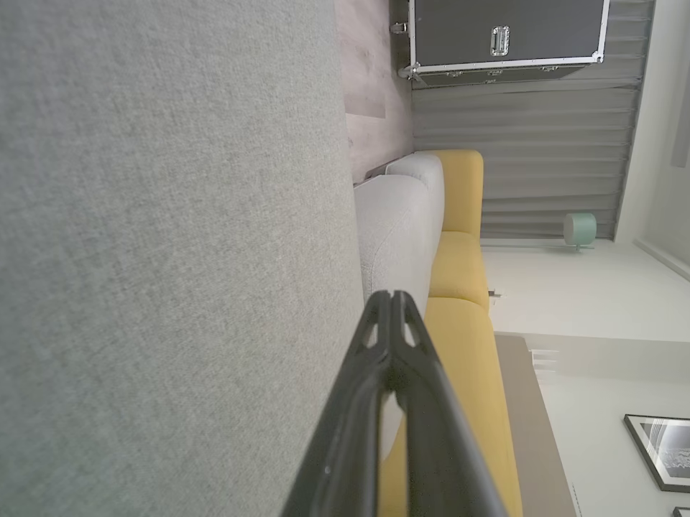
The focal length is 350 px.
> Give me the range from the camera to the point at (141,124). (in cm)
12.9 cm
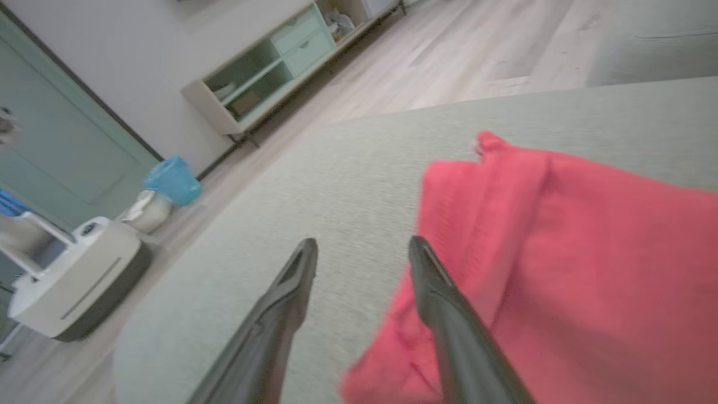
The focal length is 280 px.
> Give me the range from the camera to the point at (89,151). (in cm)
167.5 cm
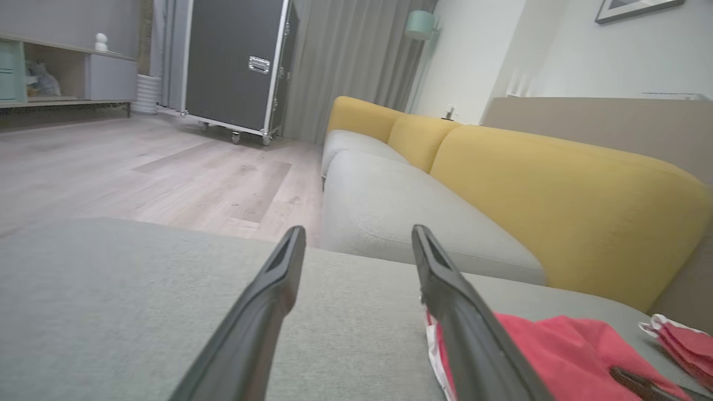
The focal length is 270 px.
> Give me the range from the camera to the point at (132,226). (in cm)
35.3 cm
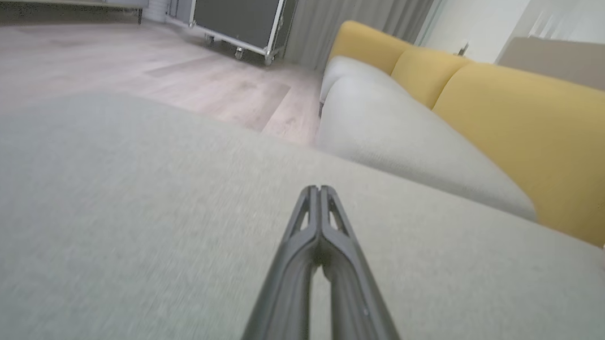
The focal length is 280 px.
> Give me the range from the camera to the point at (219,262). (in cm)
19.1 cm
